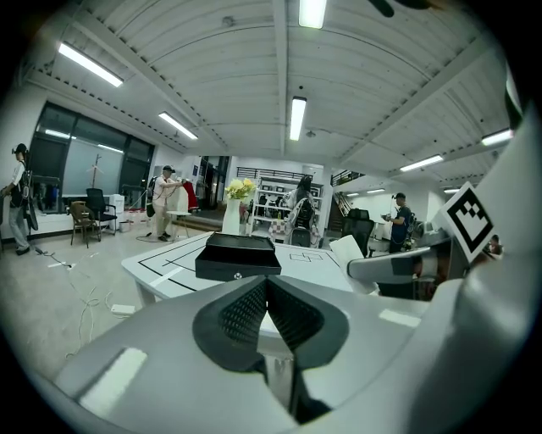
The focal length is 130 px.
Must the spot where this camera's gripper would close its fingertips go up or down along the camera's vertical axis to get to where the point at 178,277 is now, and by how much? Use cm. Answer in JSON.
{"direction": "down", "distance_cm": 11.9}

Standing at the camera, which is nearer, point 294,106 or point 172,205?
point 294,106

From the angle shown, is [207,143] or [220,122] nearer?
[220,122]

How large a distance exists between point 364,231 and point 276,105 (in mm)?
2715

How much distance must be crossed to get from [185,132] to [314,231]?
3.588m

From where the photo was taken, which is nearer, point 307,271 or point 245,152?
point 307,271

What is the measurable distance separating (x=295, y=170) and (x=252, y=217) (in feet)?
8.790

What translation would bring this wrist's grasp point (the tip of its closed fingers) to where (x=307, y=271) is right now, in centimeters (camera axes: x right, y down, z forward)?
(14.4, 16.3, 34.1)

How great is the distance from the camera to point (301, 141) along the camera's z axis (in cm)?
317.3

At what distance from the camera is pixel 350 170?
12.228 ft

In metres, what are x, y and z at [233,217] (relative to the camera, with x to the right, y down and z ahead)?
(-0.178, 0.012, 0.641)

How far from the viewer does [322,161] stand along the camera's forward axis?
3.831m

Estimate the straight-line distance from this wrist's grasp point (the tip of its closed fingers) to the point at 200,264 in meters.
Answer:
0.289

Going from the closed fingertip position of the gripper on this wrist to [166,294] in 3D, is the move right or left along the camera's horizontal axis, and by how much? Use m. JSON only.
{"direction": "left", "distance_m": 0.241}

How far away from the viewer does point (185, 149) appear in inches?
155.59

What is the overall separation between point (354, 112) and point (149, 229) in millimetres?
5211

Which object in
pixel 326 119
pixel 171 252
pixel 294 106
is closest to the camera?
pixel 171 252

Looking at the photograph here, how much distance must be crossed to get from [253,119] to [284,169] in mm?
2678

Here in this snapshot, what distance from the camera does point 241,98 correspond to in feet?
6.019

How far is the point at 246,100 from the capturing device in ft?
6.155

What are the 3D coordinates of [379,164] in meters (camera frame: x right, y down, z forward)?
(3.713, -1.672, 3.266)

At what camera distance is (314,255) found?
63.1 cm

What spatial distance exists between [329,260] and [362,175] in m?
5.614

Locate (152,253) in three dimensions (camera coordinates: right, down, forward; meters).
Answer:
(-0.418, 0.138, 0.360)

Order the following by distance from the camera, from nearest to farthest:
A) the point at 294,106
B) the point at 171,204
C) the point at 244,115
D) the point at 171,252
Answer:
the point at 171,252 → the point at 294,106 → the point at 244,115 → the point at 171,204

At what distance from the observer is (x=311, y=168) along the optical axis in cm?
460.7

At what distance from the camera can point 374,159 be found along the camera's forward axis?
10.144 feet
